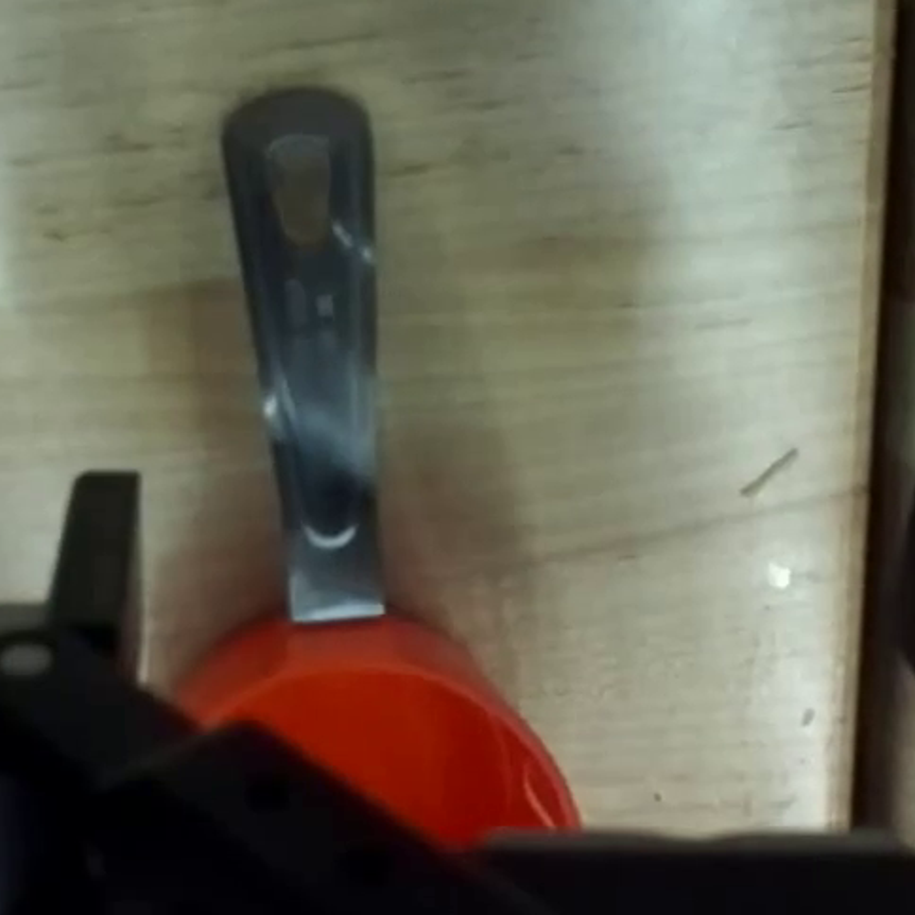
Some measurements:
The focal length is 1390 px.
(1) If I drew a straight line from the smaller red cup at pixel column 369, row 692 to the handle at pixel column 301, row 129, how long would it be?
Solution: 0.079 meters
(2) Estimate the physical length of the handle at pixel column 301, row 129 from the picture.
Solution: 0.071 meters
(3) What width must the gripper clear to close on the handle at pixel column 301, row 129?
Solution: 0.016 meters
